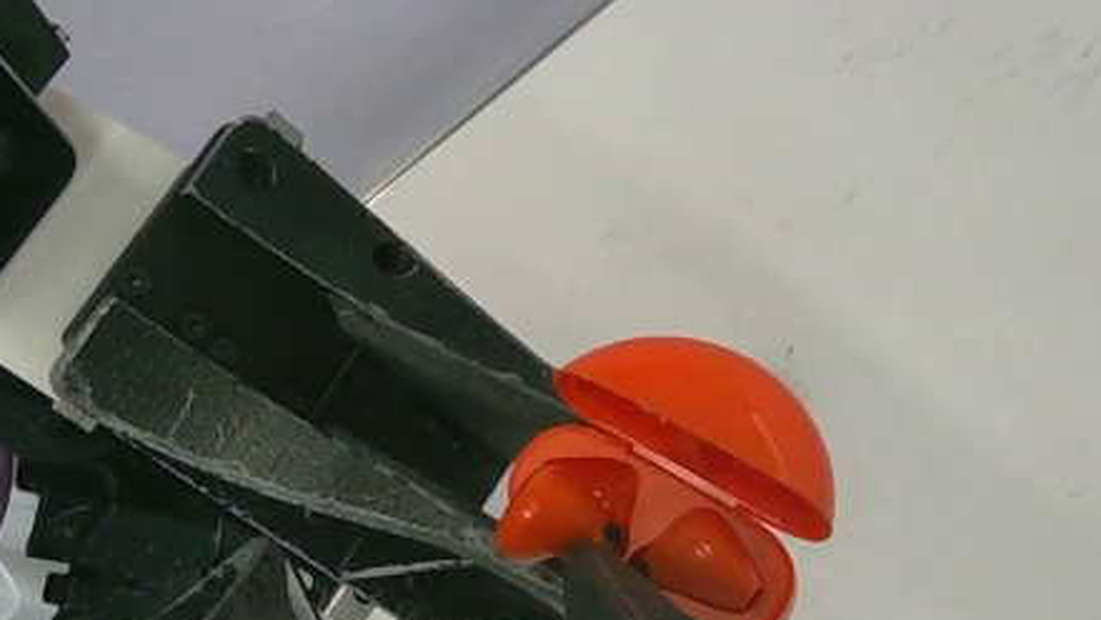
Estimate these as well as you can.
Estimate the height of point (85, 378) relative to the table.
Point (85, 378) is 31.3 centimeters above the table.

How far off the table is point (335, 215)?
Relative to the table, the height of point (335, 215) is 29.8 centimeters.

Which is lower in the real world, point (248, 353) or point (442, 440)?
The one that's lower is point (442, 440).

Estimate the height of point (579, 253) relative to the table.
Point (579, 253) is 0.0 centimeters above the table.

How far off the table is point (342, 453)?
Measured up from the table, point (342, 453) is at 28.5 centimeters.

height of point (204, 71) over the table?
Measured up from the table, point (204, 71) is at 10.1 centimeters.

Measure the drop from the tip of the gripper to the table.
To bring its tips level with the table, the hand must descend 29.6 centimeters.

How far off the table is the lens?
The camera is 41.9 centimeters above the table.

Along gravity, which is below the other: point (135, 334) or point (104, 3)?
Of point (135, 334) and point (104, 3), point (104, 3) is lower.

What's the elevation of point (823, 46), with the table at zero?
Measured up from the table, point (823, 46) is at 0.0 centimeters.

